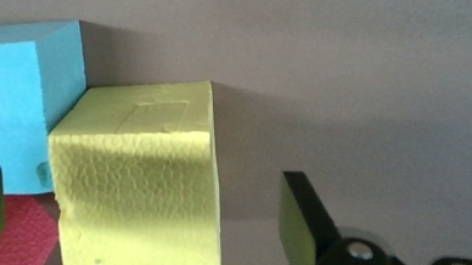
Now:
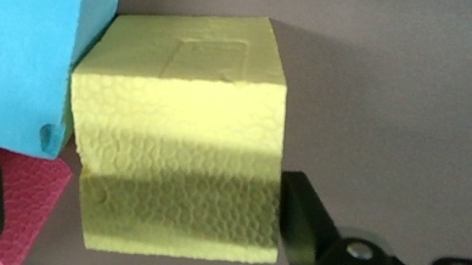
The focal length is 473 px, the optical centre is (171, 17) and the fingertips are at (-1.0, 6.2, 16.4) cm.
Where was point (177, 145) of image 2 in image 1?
[132, 187]
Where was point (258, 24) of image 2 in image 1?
[200, 87]
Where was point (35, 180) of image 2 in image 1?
[31, 237]
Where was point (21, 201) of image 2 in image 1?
[19, 255]
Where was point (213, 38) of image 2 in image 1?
[162, 100]
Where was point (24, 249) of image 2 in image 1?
out of view
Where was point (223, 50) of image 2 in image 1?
[168, 109]
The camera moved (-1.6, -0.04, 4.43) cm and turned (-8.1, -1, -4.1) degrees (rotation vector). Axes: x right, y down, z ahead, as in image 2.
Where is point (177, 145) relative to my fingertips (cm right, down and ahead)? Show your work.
In image 1: (132, 187)
Lens distortion: small
Without the rotation = (132, 187) rotated by (8.1, 1, 4.1) degrees = (132, 112)
Shift in x = 132 - 177 = -45 px
Pixels from centre = 132 - 171 = -39 px
Depth = (focal length · move right - pixels from centre · move ahead) / shift = (473 · (-1.6) - (-39) · 4.43) / (-45) = (-756.8 - (-172.77)) / (-45) = -584.03 / (-45) = 13.0 cm
Right of the camera = (x - centre x) · depth / focal length = (177 - 171) · 13.0 / 473 = 0.2 cm
Down from the camera = (y - centre y) · depth / focal length = (145 - 17) · 13.0 / 473 = 3.5 cm
From the fingertips = (right, down, depth) - fingertips = (0.2, 3.5, 13.0) - (-1.0, 6.2, 16.4) = (1.2, -2.7, -3.4) cm
Would closing now pinch that exact spot? no
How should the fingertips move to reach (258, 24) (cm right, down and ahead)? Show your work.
In image 1: (200, 87)
Lens distortion: small
Without the rotation = (200, 87) rotated by (8.1, 1, 4.1) degrees = (205, 22)
Shift in x = 205 - 258 = -53 px
Pixels from centre = 205 - 171 = 34 px
Depth = (focal length · move right - pixels from centre · move ahead) / shift = (473 · (-1.6) - 34 · 4.43) / (-53) = (-756.8 - 150.62) / (-53) = -907.42 / (-53) = 17.1 cm
Right of the camera = (x - centre x) · depth / focal length = (258 - 171) · 17.1 / 473 = 3.1 cm
Down from the camera = (y - centre y) · depth / focal length = (24 - 17) · 17.1 / 473 = 0.3 cm
From the fingertips = (right, down, depth) - fingertips = (3.1, 0.3, 17.1) - (-1.0, 6.2, 16.4) = (4.1, -5.9, 0.7) cm
Would closing now pinch that exact spot? no
